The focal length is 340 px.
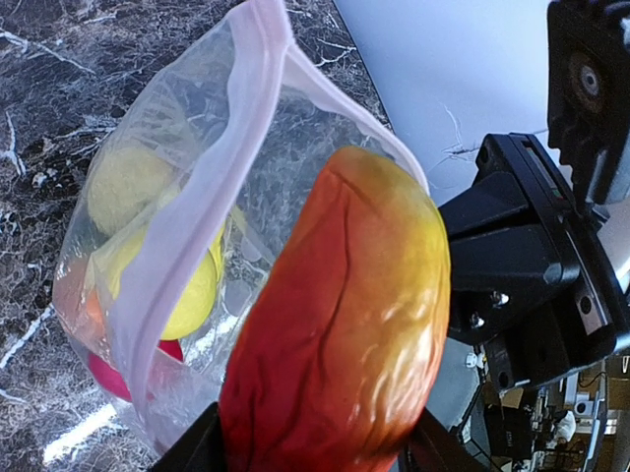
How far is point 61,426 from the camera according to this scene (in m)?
0.23

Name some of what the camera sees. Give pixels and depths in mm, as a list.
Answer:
- red-orange toy mango (345,324): 68 mm

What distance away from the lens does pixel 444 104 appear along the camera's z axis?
623mm

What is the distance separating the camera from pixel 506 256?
95 mm

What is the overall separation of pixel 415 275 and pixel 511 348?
0.278 ft

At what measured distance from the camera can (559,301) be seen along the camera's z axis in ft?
0.32

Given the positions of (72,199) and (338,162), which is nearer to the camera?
(338,162)

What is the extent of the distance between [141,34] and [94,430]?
0.45m

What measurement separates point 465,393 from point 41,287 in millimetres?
939

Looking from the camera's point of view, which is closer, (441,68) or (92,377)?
(92,377)

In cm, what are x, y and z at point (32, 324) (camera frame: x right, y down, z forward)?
(-25.2, 8.0, 23.3)

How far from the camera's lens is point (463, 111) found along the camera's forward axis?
60.5 centimetres

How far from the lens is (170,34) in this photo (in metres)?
0.35

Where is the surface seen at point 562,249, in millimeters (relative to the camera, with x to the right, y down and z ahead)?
(84, 4, 88)

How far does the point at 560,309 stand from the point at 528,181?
4.9 centimetres

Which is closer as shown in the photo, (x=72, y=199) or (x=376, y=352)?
(x=376, y=352)

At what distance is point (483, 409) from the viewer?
2.87 metres

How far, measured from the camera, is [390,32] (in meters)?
0.61
